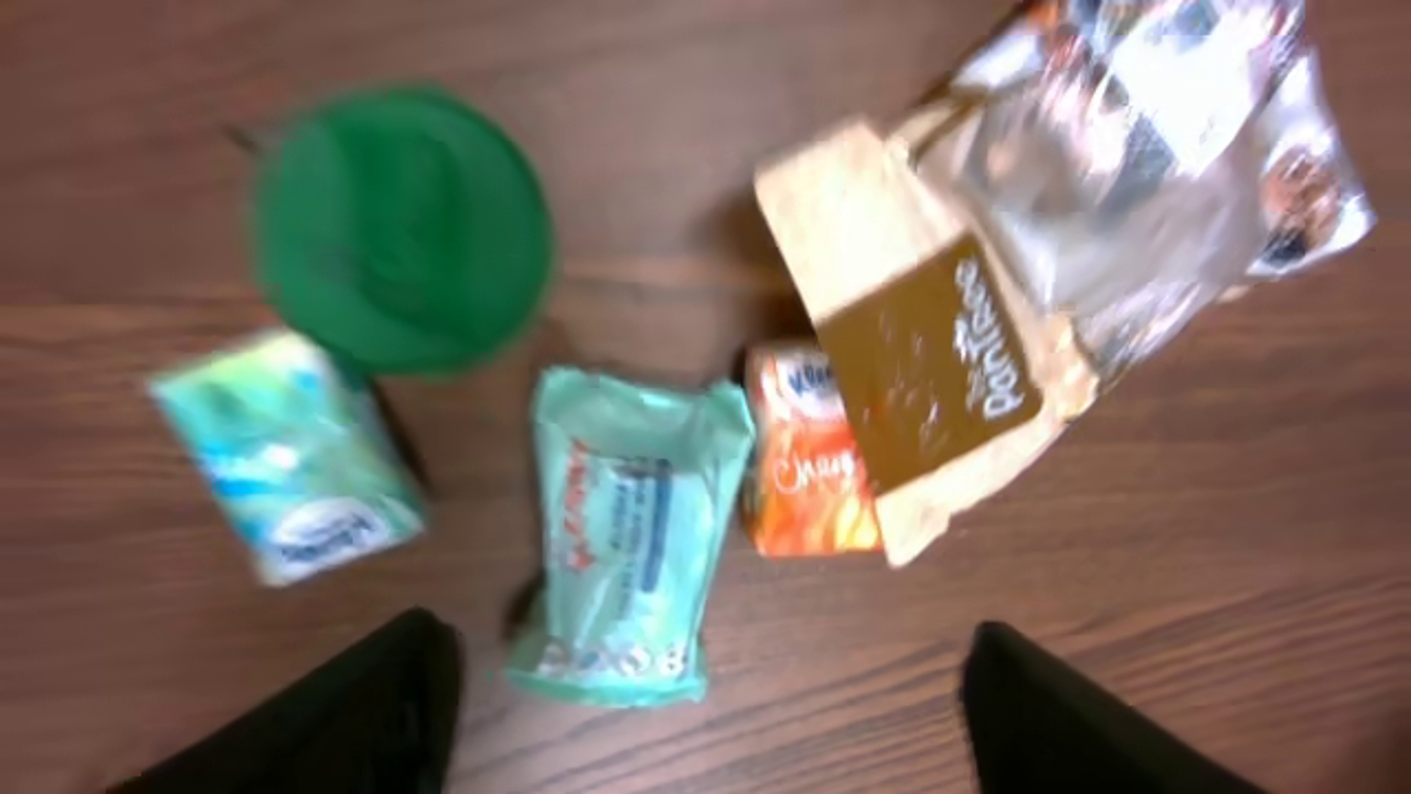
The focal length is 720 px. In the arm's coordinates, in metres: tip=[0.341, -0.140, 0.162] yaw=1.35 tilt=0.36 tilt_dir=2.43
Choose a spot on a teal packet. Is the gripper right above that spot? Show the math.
Teal packet: at (644, 448)
Where the gripper would land: (630, 439)
Error right in the image ~ 0.004 m
Error up in the image ~ -0.003 m
Image right, in the arm's axes = (cos(yaw), sin(yaw)) = (cos(1.35), sin(1.35)) = (0.219, 0.976)
Image up, in the arm's axes = (-sin(yaw), cos(yaw)) = (-0.976, 0.219)
Move = error right * image right + error up * image up = 0.004 * (0.219, 0.976) + (-0.003) * (-0.976, 0.219) = (0.004, 0.003) m
New position = tip + move = (0.341, -0.140) + (0.004, 0.003) = (0.345, -0.137) m
Distance to move = sqrt(0.004**2 + 0.003**2) = 0.005 m
Lined up (within 0.02 m)? 0.005 < 0.02, so yes
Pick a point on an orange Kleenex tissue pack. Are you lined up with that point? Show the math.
Orange Kleenex tissue pack: at (810, 497)
Where the gripper would land: (630, 439)
Error right in the image ~ 0.060 m
Error up in the image ~ -0.021 m
Image right, in the arm's axes = (cos(yaw), sin(yaw)) = (cos(1.35), sin(1.35)) = (0.219, 0.976)
Image up, in the arm's axes = (-sin(yaw), cos(yaw)) = (-0.976, 0.219)
Move = error right * image right + error up * image up = 0.060 * (0.219, 0.976) + (-0.021) * (-0.976, 0.219) = (0.034, 0.054) m
New position = tip + move = (0.341, -0.140) + (0.034, 0.054) = (0.375, -0.086) m
Distance to move = sqrt(0.034**2 + 0.054**2) = 0.064 m
Lined up (within 0.02 m)? 0.064 >= 0.02, so no
